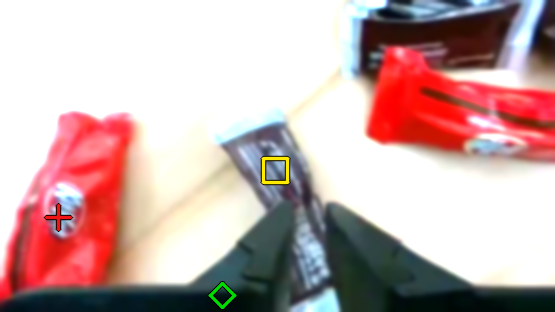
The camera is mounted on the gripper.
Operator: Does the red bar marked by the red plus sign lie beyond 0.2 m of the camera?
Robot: Nope.
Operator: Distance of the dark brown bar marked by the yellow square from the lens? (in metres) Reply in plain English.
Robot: The estimated depth of the dark brown bar marked by the yellow square from the camera is 0.133 m.
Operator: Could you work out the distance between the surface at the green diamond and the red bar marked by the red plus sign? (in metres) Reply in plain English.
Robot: The segment joining the surface at the green diamond and the red bar marked by the red plus sign has a length of 0.124 m.
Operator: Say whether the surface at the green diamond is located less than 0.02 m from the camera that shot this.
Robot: Nope.
